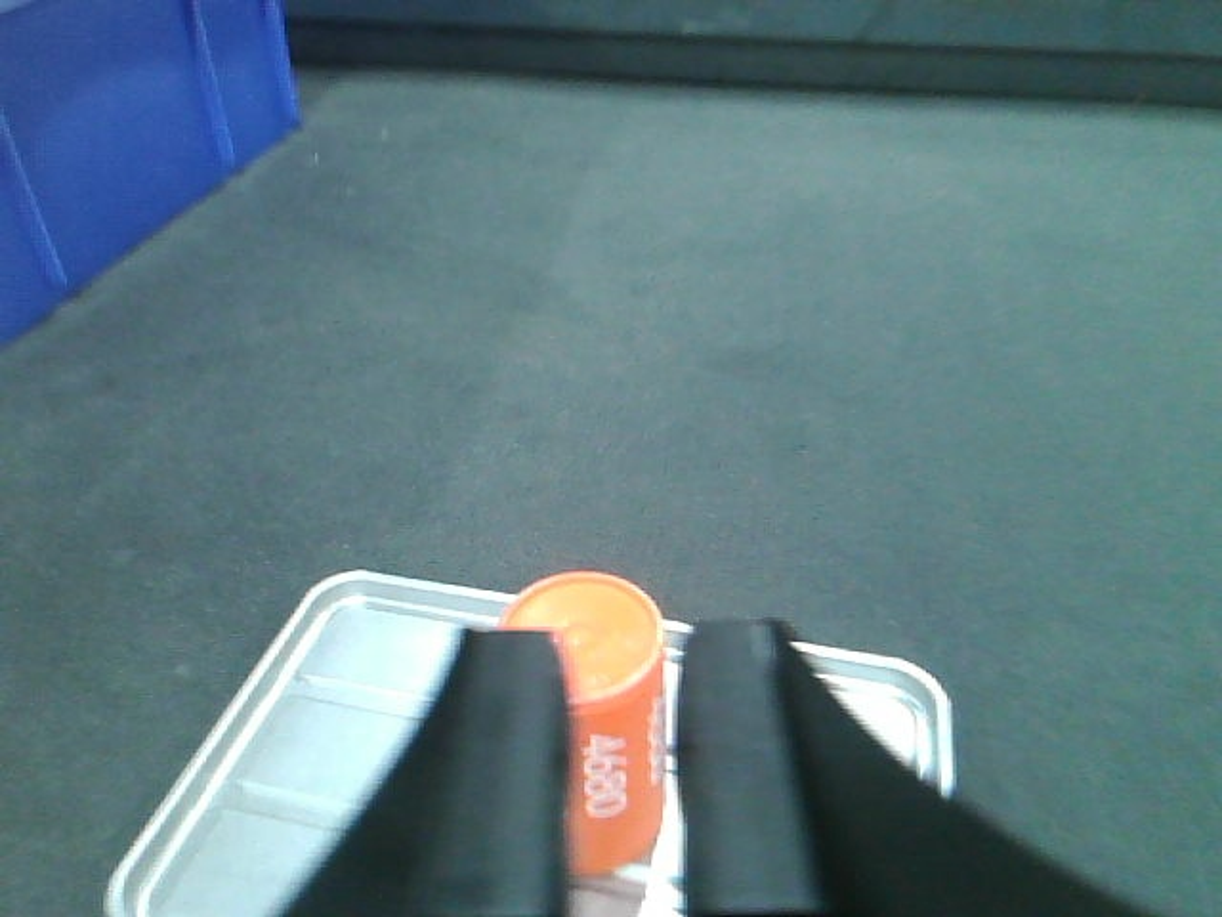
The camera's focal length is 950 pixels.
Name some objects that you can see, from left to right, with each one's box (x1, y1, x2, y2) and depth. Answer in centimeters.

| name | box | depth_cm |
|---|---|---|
| blue plastic bin | [0, 0, 298, 342] | 58.7 |
| silver metal tray | [105, 571, 955, 917] | 34.4 |
| orange cylinder | [500, 571, 666, 875] | 25.5 |

